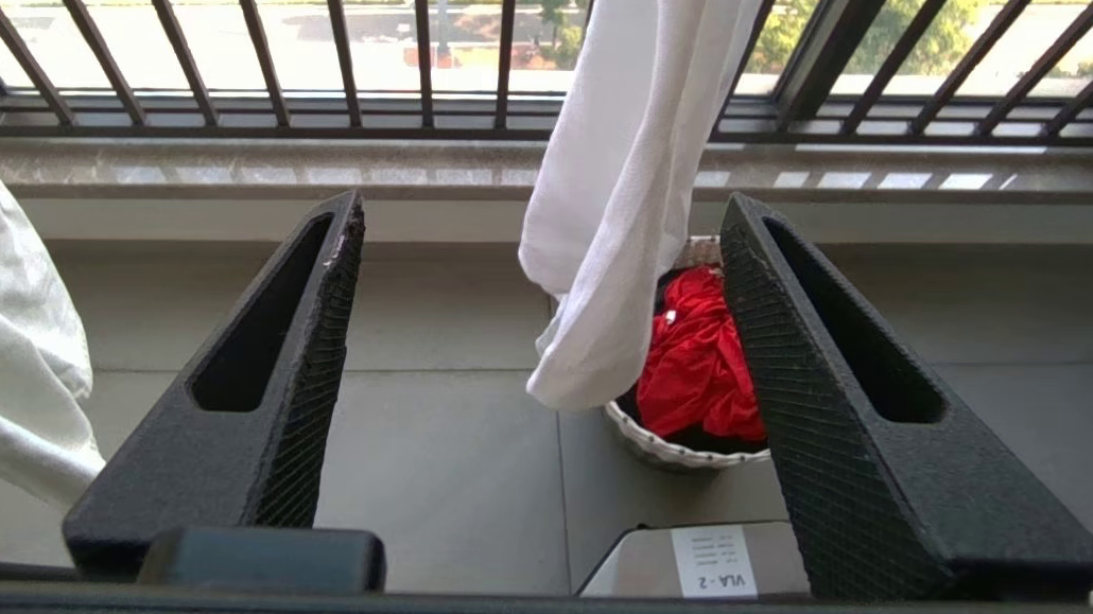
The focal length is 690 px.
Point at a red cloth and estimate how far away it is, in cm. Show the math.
Position in the image: (696, 389)
Endpoints: (667, 286), (704, 429)
Size in pixels = √((704 - 667)² + (429 - 286)²) = 148 px
Actual size ≈ 22.3 cm
Depth = focal length · actual size / size in pixels = 690 · 22.3 / 148 = 104.0 cm
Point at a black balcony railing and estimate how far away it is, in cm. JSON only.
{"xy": [800, 113], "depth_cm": 132.7}
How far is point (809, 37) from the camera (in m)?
1.219
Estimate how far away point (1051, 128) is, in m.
1.271
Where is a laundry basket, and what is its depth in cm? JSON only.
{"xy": [668, 456], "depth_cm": 101.7}
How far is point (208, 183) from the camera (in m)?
1.284
